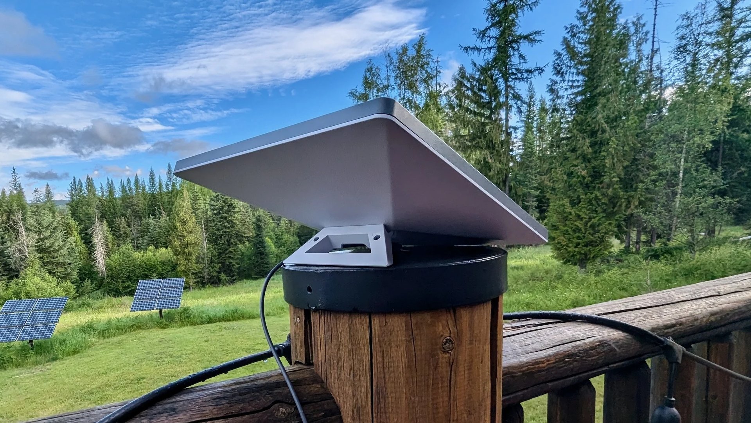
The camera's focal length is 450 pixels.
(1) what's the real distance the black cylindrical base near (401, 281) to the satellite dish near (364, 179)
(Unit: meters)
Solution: 0.10
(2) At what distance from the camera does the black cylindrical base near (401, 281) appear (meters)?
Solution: 0.43
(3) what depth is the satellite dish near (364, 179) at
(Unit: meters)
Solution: 0.42
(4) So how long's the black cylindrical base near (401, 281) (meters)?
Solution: 0.22
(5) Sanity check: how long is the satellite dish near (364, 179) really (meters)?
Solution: 0.36
